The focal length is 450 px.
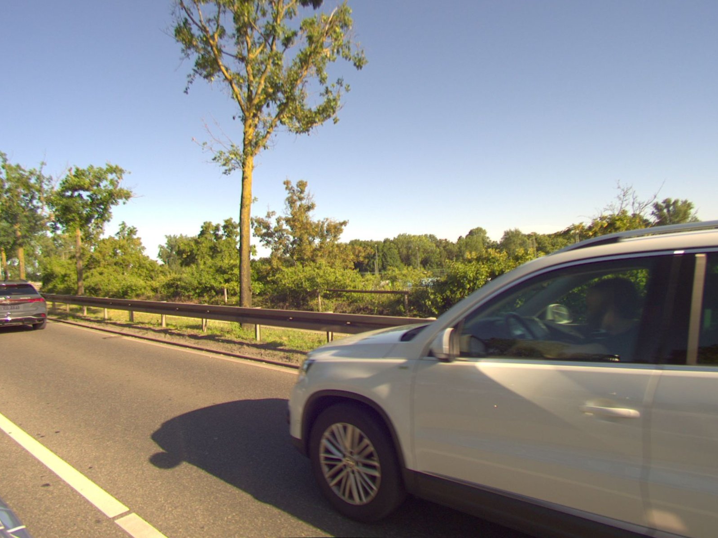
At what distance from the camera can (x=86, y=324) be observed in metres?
12.8

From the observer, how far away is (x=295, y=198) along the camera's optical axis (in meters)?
18.1

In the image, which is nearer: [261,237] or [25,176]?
[261,237]

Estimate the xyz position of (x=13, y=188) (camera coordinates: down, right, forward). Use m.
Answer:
(-4.39, -19.43, 23.87)

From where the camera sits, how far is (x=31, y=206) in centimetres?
2658

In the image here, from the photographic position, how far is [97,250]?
1265 inches

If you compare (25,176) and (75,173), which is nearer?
(75,173)

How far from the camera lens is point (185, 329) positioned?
11011 millimetres

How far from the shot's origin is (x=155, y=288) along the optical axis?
21261 millimetres

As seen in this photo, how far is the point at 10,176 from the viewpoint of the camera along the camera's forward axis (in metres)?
25.1

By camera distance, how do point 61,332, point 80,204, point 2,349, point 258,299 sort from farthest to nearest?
point 80,204, point 258,299, point 61,332, point 2,349

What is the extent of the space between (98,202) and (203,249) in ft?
33.4

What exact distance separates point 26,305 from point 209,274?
797cm

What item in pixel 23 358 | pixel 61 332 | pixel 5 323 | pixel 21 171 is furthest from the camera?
pixel 21 171

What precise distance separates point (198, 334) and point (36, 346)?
138 inches

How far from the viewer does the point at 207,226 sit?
94.3 ft

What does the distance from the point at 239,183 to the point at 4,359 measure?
555 centimetres

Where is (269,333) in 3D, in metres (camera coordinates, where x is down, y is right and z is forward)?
(1.39, -2.04, 9.75)

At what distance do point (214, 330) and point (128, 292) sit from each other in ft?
45.2

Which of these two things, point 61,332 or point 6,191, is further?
point 6,191

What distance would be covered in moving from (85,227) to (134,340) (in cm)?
1076

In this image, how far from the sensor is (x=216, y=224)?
30.3 meters

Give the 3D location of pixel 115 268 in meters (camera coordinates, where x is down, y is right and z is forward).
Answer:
(-0.01, -17.93, 31.51)
